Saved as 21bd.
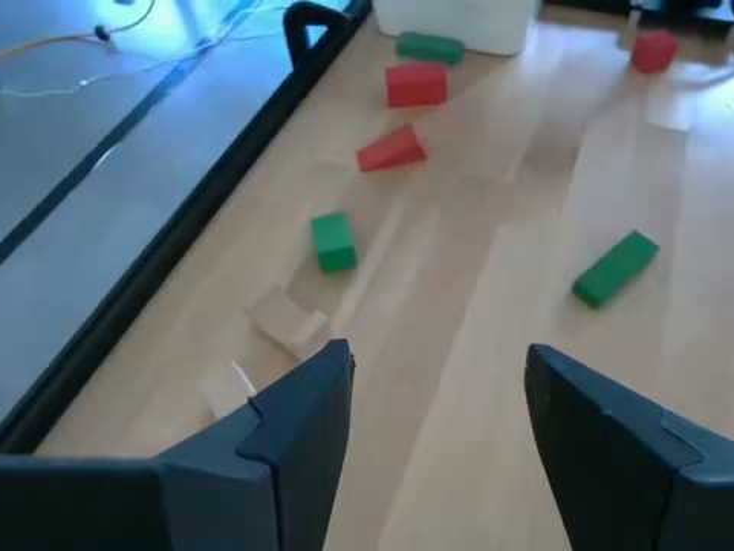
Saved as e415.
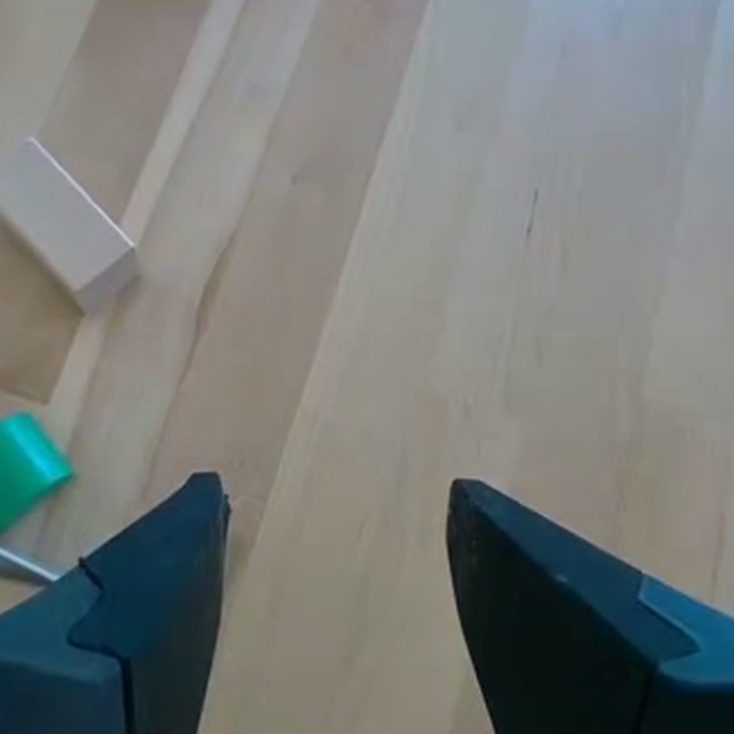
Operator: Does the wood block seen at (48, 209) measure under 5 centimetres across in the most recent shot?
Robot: Yes.
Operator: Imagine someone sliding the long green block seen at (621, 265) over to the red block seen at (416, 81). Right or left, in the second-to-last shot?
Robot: Left.
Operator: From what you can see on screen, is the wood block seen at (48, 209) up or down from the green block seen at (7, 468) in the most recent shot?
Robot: Up.
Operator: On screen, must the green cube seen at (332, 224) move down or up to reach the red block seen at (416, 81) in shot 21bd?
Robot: Up.
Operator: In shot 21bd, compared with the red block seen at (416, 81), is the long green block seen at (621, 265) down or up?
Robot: Down.
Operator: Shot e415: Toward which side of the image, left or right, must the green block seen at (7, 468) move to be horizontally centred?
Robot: Right.
